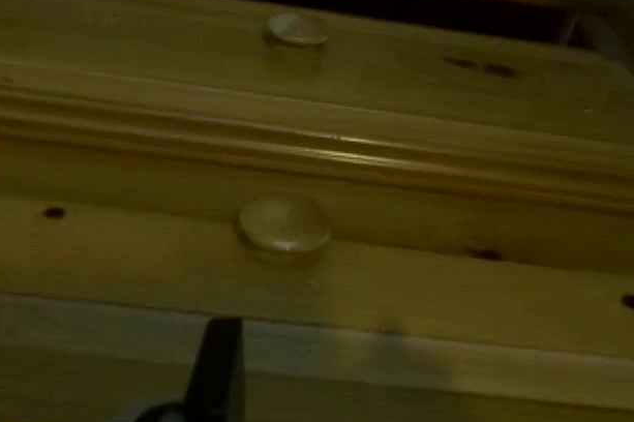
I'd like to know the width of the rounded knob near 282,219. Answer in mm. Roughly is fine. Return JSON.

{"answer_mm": 45}

